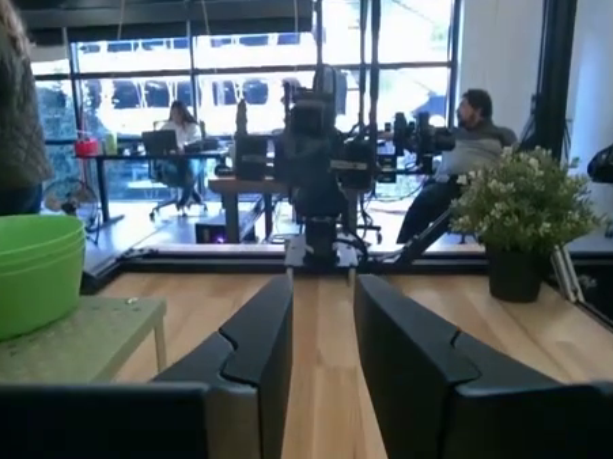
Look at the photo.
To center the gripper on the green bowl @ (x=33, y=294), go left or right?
Left
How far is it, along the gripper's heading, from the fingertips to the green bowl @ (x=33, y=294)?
15.3 centimetres
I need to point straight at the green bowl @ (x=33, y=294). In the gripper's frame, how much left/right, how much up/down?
Left by 17.4 centimetres / down by 8.5 centimetres
